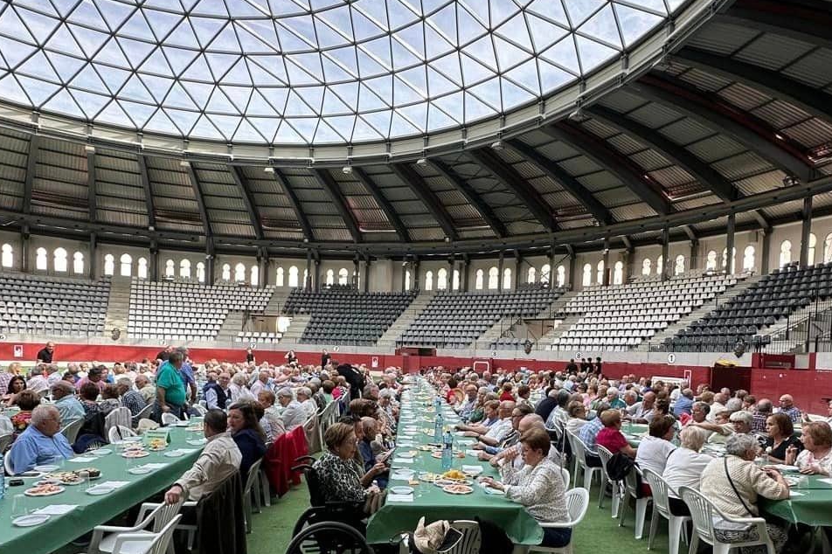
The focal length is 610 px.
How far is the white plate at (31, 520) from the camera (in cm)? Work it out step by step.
Opposite edges: (12, 524), (50, 515)
True size ≈ 35.8 cm
Size in the image = sqrt((50 - 12)^2 + (524 - 515)^2) = 39 px
Distance = focal length * true size / size in the image = 610 * 35.8 / 39 = 559.9 cm
